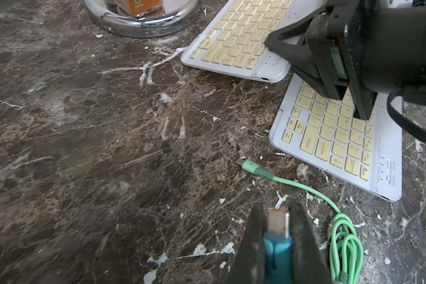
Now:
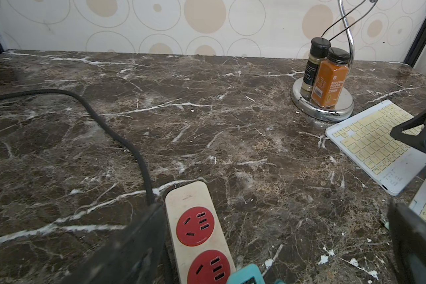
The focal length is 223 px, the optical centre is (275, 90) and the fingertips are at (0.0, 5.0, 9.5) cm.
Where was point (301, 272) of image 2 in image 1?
out of view
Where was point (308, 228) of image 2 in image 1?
[121, 242]
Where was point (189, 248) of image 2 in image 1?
out of view
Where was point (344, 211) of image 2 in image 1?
[184, 175]
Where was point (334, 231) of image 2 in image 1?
[167, 220]
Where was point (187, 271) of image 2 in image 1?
out of view
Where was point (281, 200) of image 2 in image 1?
[64, 220]
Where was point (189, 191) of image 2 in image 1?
out of view
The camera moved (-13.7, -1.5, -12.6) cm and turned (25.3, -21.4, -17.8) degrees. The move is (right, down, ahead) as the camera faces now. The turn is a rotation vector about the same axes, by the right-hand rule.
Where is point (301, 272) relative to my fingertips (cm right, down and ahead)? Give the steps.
In image 1: out of view, so can't triangulate
Depth by eye ~ 23.8 cm
Right of the camera ~ 2.8 cm
Down from the camera ~ 18.3 cm
Offset = (right, down, depth) - fingertips = (2.8, 18.3, 23.8) - (0.0, 5.0, 9.5) = (2.8, 13.3, 14.3) cm
Is that point where the fingertips would close? no
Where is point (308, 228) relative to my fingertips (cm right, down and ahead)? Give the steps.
In image 1: (121, 242)
Lens distortion: small
With the camera's turn undone = (121, 242) rotated by (-25.3, 21.4, 17.8) degrees = (128, 319)
Parallax in x = 128 - 308 = -180 px
Pixels from centre = 128 - 275 = -147 px
Depth = (focal length * move right - pixels from centre * move ahead) / parallax = (223 * (-13.7) - (-147) * (-12.6)) / (-180) = (-3055.1 - 1852.2) / (-180) = -4907.3 / (-180) = 27.3 cm
Right of the camera ~ 4.0 cm
Down from the camera ~ 15.9 cm
Offset = (right, down, depth) - fingertips = (4.0, 15.9, 27.3) - (0.0, 5.0, 9.5) = (4.0, 10.9, 17.8) cm
Is that point where the fingertips would close? no
